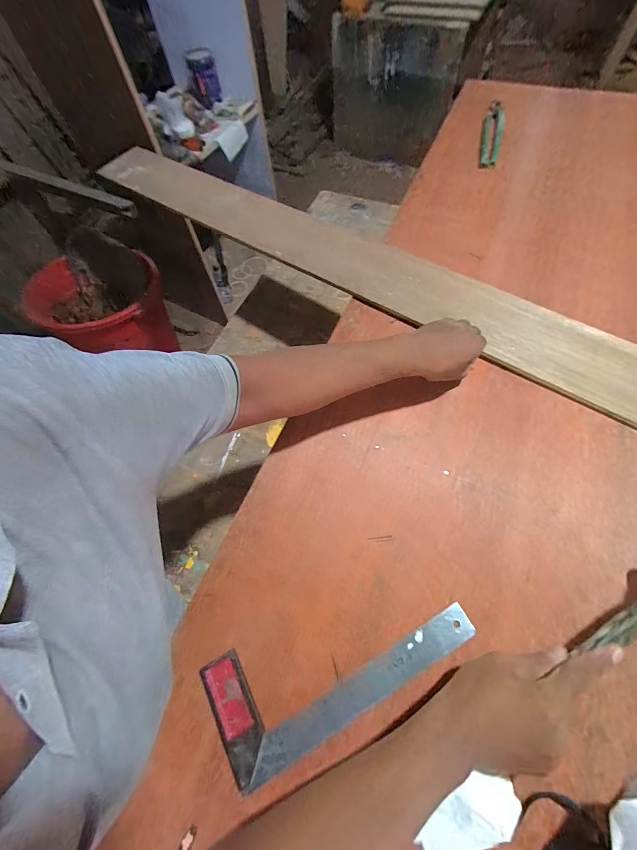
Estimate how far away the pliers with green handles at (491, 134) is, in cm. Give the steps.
Opposite edges: (496, 100), (487, 168)
Physical size: about 16.5 cm
Size in pixels = sqrt((496 - 487)^2 + (168 - 100)^2) = 69 px
Focal length: about 330 px
Distance from the camera = focal length * physical size / size in pixels = 330 * 16.5 / 69 = 78.9 cm
